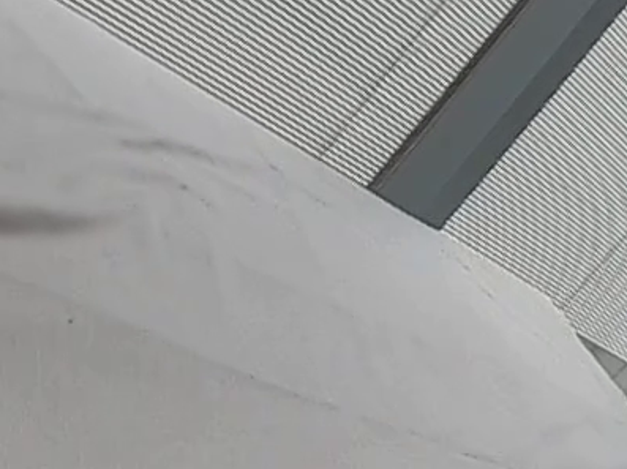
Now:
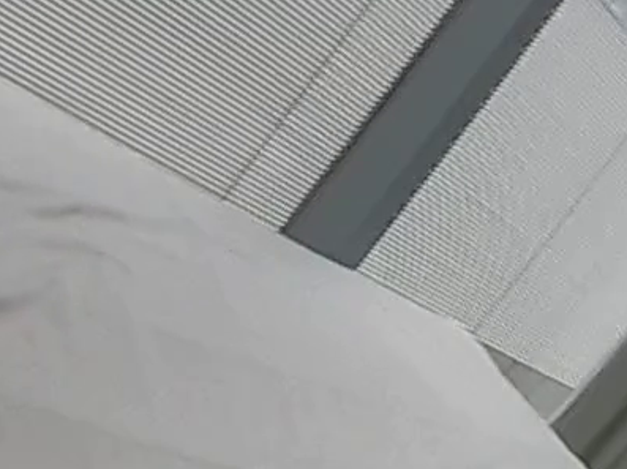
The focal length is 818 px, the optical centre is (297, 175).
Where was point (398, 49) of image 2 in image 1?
[488, 16]
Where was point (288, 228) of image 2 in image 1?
[374, 185]
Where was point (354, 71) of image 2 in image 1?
[443, 37]
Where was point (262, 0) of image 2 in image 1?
out of view
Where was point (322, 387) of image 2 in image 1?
[400, 340]
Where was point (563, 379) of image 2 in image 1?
out of view
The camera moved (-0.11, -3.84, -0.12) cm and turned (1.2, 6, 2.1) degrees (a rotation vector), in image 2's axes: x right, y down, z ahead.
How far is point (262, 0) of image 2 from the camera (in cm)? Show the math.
Same point in image 1: out of view, so can't triangulate
Depth ≈ 133.8 cm
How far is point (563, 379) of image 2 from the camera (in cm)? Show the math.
Same point in image 1: out of view, so can't triangulate
Depth ≈ 203.7 cm
